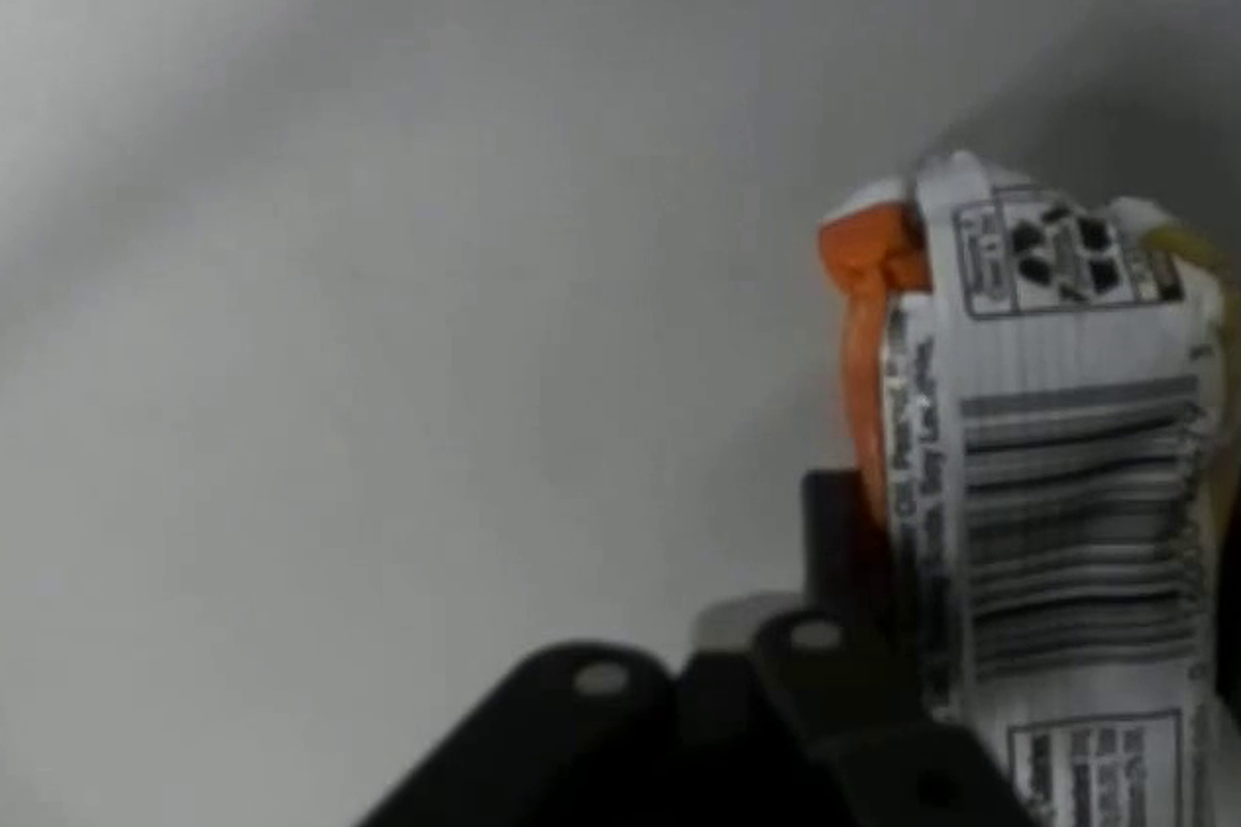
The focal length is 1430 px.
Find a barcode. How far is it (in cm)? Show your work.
Location: (1086, 586)
Opposite edges: (967, 532), (1191, 520)
Span in pixels = √((1191 − 967)² + (532 − 520)²) = 224 px
True span ≈ 2.3 cm
Depth = focal length × true span / span in pixels = 1430 × 2.3 / 224 = 14.7 cm
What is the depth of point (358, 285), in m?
0.199
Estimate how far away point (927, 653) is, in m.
0.153
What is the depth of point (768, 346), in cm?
20.9
